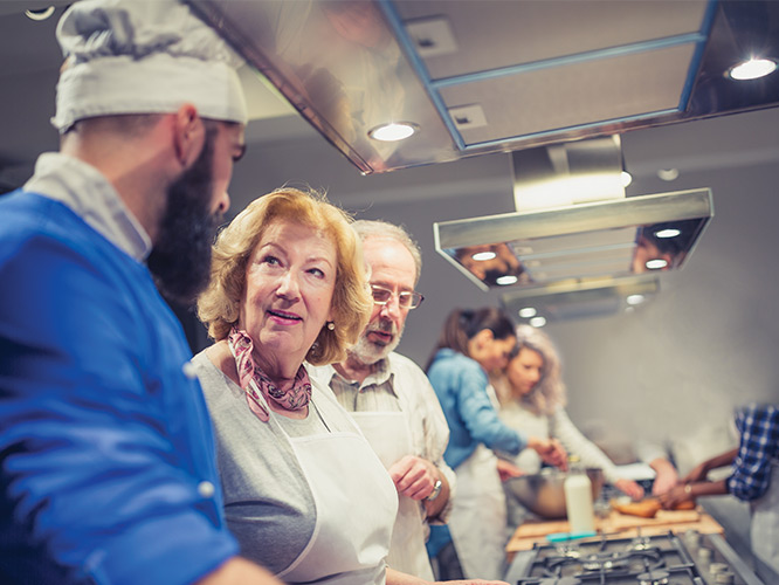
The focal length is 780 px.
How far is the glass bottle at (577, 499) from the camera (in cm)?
249.8
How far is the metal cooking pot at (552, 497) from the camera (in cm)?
281.6
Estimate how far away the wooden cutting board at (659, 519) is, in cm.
273.4
